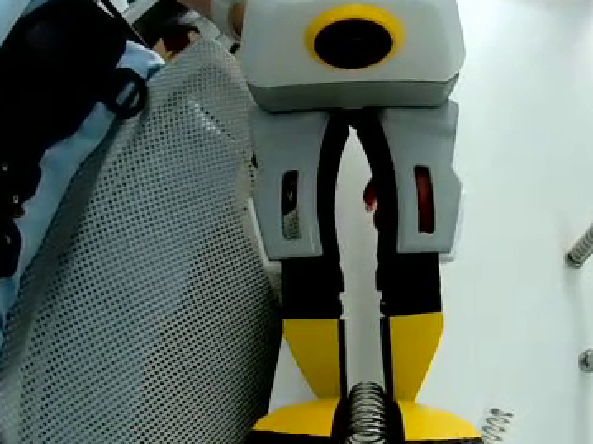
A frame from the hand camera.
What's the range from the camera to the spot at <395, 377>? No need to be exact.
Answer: About 11cm
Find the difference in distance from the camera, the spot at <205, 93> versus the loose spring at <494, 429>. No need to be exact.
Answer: About 9cm
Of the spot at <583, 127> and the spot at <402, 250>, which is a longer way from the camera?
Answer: The spot at <583, 127>
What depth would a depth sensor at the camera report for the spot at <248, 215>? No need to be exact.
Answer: About 29cm
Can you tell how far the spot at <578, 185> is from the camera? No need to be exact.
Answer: About 23cm
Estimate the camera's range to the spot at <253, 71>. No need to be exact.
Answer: About 11cm
